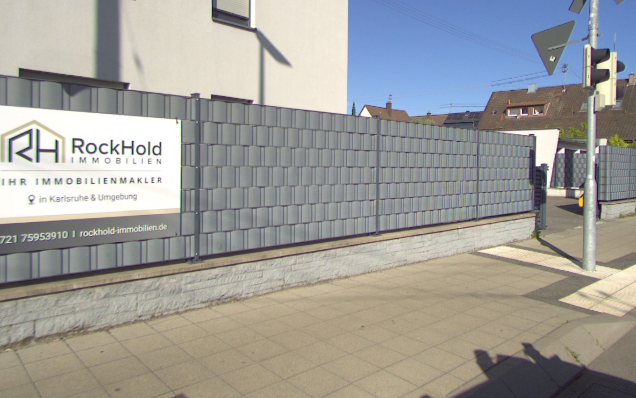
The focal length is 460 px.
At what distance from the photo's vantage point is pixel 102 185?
12.1 ft

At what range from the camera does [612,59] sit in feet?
21.3

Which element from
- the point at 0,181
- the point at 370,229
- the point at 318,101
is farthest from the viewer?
the point at 318,101

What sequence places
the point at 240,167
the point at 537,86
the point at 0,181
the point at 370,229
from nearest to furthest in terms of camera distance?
the point at 0,181 < the point at 240,167 < the point at 370,229 < the point at 537,86

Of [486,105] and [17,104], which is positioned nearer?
[17,104]

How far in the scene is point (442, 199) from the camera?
271 inches

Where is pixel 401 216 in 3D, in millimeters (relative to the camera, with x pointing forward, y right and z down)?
(6271, 1120, 217)

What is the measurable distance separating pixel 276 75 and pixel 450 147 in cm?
536

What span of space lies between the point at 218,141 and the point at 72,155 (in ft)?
4.08

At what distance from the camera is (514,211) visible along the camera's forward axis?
8.63 metres

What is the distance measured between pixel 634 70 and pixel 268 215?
185 ft

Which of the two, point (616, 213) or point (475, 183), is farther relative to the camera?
point (616, 213)

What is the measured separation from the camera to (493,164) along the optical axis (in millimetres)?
7892

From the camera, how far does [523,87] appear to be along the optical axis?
56.7m

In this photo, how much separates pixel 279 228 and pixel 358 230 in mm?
1236

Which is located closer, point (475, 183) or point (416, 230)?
point (416, 230)

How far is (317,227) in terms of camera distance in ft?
17.2

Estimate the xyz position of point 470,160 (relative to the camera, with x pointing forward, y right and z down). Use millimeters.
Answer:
(7373, 2428, -597)

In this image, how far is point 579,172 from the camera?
19.7 metres

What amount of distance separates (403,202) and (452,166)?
51.3 inches

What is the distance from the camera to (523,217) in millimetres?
8597

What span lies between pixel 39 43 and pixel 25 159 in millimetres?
5112

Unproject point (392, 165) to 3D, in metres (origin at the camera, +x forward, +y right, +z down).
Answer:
(6.08, 0.98, -0.42)
